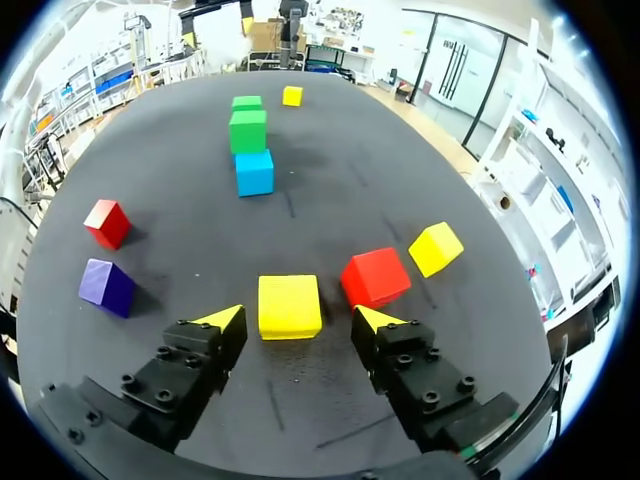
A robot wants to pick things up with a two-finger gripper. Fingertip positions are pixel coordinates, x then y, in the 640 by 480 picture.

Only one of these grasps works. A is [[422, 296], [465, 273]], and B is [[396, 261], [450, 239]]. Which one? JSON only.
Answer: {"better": "B", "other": "slips"}

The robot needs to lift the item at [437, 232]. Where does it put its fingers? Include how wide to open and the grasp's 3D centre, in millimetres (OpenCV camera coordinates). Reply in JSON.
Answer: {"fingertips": [[394, 243], [458, 258]], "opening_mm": 74, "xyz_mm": [108, 17, 160]}

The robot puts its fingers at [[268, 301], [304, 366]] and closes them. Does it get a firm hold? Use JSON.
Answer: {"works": false, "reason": "finger_hits_object"}

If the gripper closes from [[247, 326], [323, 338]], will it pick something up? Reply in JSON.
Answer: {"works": true}

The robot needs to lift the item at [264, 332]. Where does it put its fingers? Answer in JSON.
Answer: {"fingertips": [[243, 312], [330, 313]]}

